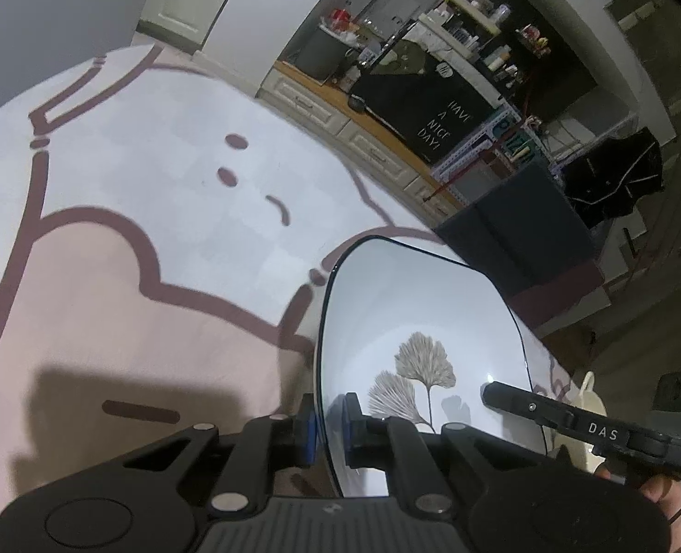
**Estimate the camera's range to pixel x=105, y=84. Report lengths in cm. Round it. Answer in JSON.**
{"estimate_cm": 22}

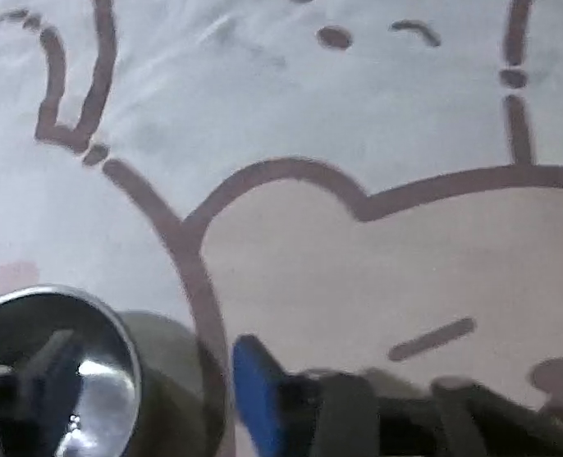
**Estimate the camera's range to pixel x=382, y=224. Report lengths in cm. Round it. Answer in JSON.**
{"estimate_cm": 25}

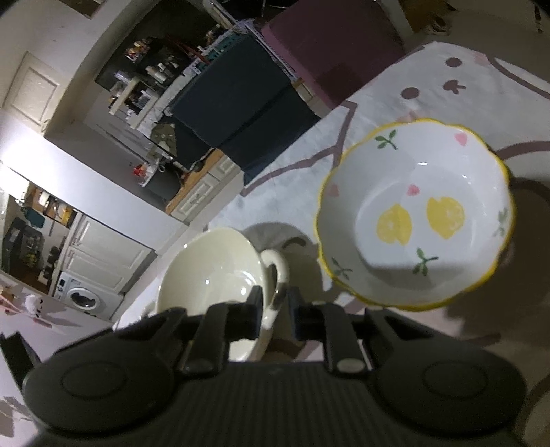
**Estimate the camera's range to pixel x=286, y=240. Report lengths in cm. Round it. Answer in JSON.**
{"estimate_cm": 31}

